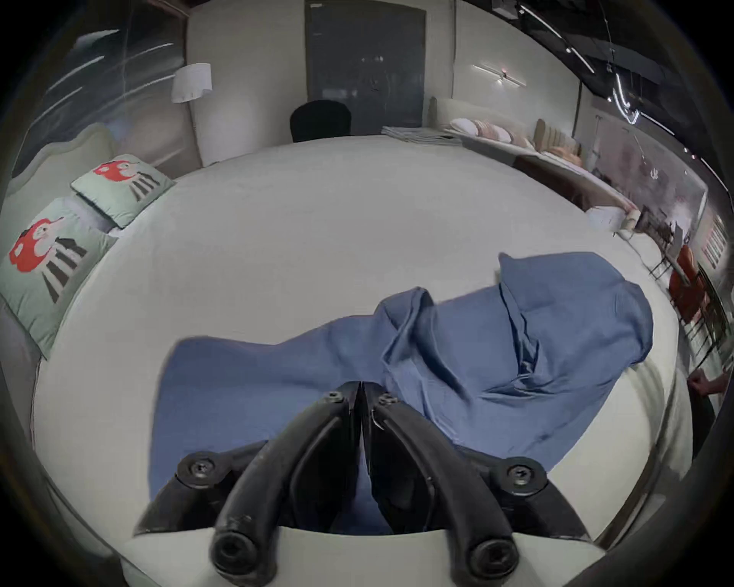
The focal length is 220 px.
**What depth does the camera see pixel (415, 217) at in cm? Answer in a sentence.**
The camera is 27.2 cm from pixel (415, 217).

**pixel (469, 198) further than 58 cm from cam**
No

**How far does pixel (202, 173) lie from the point of view of this shot in cm? Tell me briefly.**
Roughly 69.1 cm.

